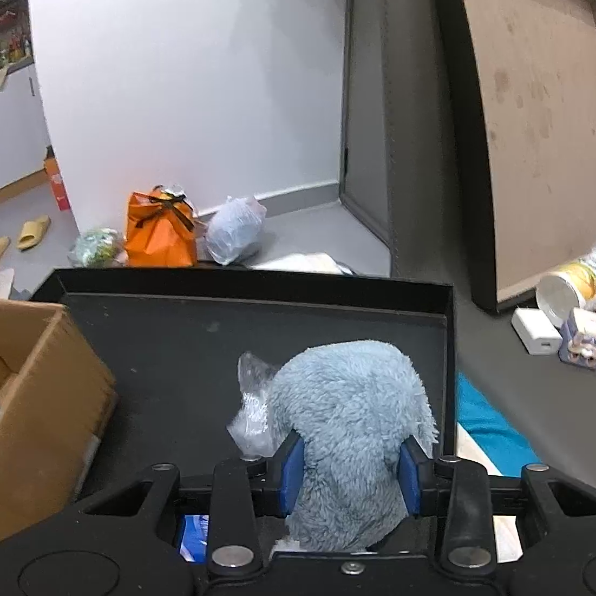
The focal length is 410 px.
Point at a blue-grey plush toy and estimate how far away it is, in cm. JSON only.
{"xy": [355, 400], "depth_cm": 13.1}
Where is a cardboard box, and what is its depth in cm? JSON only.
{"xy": [15, 351], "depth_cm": 24.7}
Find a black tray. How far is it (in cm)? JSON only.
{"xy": [171, 334], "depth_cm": 31.6}
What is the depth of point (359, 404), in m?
0.131
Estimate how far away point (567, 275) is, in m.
0.369
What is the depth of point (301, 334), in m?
0.307
